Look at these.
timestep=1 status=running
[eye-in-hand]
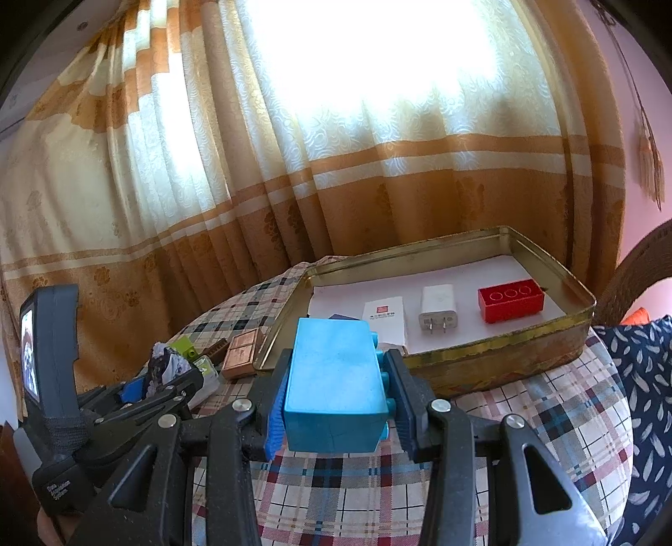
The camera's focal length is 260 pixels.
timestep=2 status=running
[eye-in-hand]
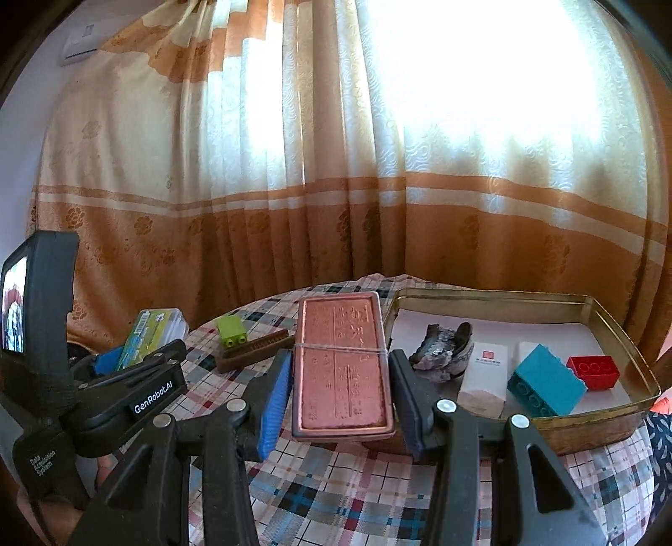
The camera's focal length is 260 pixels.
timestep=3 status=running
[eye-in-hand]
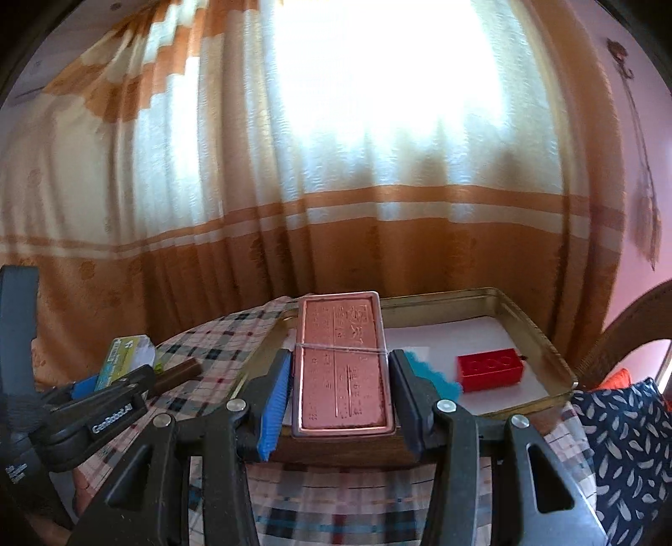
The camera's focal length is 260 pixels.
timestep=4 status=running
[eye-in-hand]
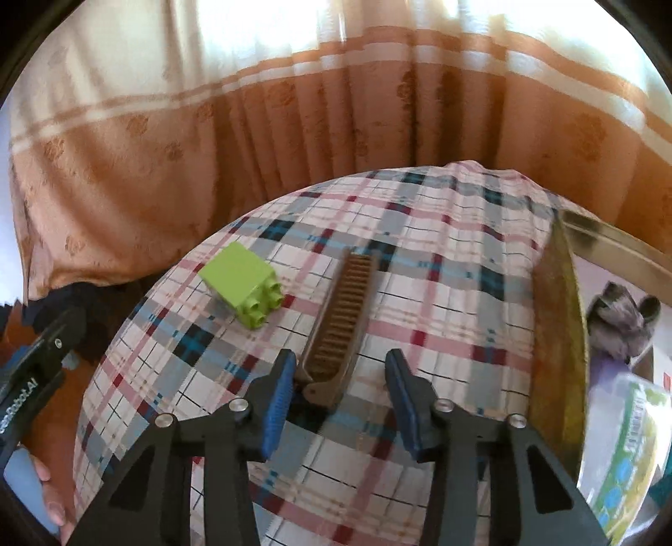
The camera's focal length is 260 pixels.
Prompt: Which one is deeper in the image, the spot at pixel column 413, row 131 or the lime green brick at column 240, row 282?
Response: spot at pixel column 413, row 131

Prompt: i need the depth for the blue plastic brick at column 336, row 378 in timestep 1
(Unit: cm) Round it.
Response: 10

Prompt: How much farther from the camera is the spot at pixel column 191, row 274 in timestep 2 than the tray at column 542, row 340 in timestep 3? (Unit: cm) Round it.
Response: 89

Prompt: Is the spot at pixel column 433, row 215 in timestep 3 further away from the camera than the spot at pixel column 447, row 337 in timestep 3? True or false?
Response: true

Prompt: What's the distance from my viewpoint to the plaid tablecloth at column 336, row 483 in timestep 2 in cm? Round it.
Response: 15

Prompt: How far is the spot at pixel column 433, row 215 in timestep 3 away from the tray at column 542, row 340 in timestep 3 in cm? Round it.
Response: 34

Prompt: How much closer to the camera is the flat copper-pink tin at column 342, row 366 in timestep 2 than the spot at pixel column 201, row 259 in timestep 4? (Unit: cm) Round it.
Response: 8

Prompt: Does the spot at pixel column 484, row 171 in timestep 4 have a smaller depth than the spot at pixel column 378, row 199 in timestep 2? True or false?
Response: true

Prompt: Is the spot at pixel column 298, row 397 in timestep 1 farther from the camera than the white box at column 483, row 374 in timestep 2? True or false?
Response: false

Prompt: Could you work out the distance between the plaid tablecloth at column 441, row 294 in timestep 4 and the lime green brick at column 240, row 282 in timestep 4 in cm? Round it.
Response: 12

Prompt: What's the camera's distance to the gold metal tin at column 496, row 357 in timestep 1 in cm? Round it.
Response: 15

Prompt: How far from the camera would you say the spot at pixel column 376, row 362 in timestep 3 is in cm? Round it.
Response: 11

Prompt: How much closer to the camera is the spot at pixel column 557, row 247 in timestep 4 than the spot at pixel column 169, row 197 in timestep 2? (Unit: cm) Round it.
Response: 81

